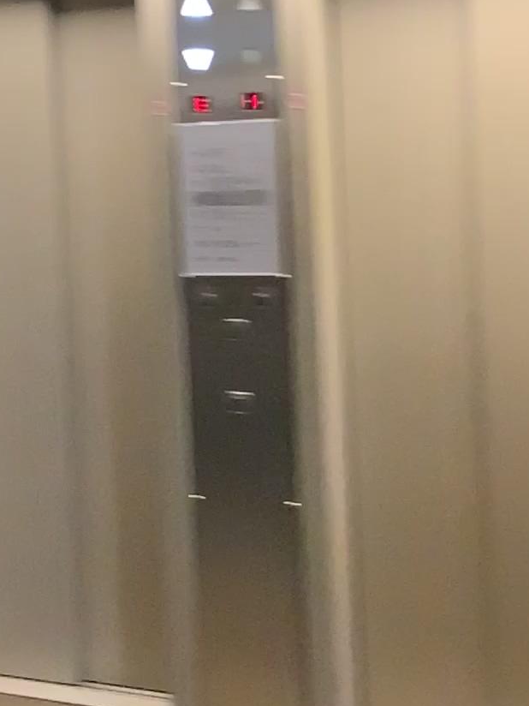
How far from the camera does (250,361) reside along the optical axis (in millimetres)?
3762

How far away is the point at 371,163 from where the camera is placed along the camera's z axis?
3.68 m

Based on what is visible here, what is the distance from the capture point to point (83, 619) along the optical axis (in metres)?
4.29

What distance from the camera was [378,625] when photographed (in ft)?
12.8

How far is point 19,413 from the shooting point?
424 centimetres

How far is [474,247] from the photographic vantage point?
3.64 metres

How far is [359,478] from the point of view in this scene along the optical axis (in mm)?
3812

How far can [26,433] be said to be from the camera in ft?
13.9

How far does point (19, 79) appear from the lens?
4.10 meters

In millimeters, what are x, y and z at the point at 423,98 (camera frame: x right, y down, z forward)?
(429, -679, 3644)
